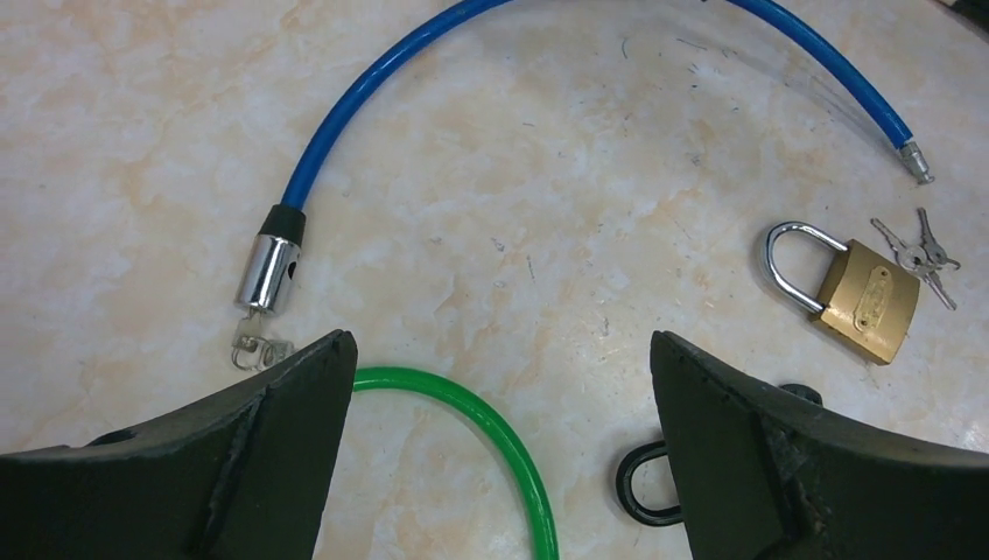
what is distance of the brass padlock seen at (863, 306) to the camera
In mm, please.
Seen from the camera, the brass padlock seen at (863, 306) lies at a depth of 310 millimetres.

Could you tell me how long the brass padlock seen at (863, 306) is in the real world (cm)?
In the real world, the longest dimension of the brass padlock seen at (863, 306) is about 9.8 centimetres.

